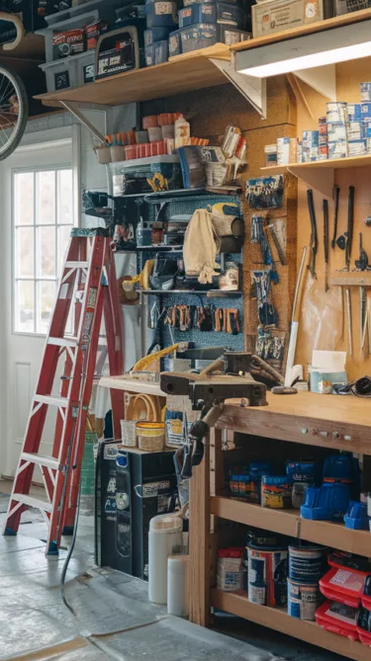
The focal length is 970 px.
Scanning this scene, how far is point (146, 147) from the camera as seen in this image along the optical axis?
5.23 m

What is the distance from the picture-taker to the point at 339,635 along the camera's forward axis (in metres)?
3.62

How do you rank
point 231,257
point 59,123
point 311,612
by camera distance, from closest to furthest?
point 311,612
point 231,257
point 59,123

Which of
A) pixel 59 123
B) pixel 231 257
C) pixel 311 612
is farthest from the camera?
pixel 59 123

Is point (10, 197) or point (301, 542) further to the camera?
point (10, 197)

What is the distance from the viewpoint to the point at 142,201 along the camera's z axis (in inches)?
217

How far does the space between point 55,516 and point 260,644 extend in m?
1.57

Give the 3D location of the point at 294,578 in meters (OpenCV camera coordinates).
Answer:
(0.42, 0.95, 3.80)

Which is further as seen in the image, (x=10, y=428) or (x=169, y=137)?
(x=10, y=428)

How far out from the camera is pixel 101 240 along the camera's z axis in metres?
5.37

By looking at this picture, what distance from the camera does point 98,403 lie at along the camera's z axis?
6.05m

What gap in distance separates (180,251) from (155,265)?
0.16 meters

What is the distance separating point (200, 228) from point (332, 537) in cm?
186

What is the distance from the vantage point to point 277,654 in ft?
12.7

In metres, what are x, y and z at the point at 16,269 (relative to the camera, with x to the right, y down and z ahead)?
(-1.24, -0.45, 7.04)

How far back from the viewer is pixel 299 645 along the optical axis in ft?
13.1

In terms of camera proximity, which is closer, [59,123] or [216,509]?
[216,509]

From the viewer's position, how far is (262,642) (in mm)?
4006

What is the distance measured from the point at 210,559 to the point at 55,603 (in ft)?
2.54

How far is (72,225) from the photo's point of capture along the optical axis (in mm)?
6384

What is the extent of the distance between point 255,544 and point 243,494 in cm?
22

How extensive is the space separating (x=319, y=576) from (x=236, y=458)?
0.67 meters

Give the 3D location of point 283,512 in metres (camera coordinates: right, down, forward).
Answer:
(0.38, 0.71, 3.85)
